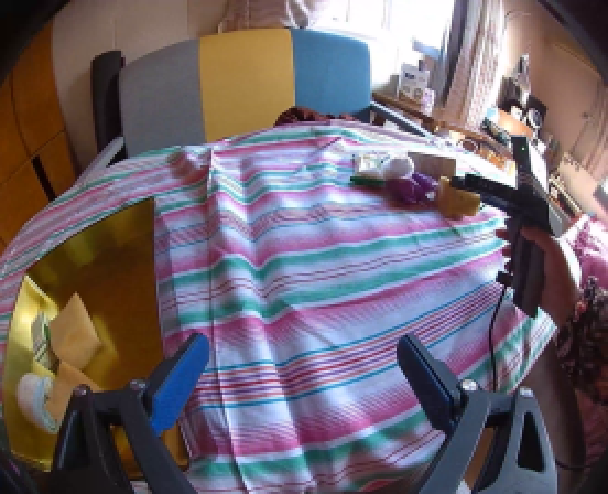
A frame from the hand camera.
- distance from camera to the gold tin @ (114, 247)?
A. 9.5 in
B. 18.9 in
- A
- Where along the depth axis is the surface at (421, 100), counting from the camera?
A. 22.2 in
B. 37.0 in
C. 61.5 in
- B
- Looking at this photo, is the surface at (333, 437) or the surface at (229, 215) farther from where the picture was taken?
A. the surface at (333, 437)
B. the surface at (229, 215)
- B
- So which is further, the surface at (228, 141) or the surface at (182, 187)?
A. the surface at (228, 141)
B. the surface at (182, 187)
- A
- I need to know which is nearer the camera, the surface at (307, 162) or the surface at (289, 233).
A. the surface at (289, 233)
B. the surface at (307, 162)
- A
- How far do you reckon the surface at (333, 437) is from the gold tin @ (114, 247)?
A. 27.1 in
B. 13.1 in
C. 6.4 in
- B
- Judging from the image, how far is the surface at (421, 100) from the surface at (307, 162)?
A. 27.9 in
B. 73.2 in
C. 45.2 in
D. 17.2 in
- C
